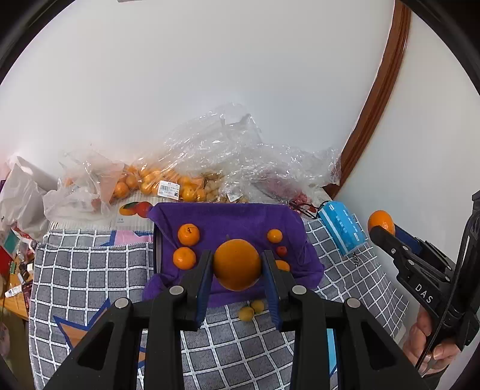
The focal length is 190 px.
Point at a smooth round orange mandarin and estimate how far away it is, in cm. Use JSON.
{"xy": [237, 265], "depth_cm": 10.2}
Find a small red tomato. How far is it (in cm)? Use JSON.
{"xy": [282, 251], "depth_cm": 37.8}
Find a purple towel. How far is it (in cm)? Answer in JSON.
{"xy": [247, 221], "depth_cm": 43.1}
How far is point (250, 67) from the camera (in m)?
0.347
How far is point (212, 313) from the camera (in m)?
0.270
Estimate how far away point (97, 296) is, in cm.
21.9
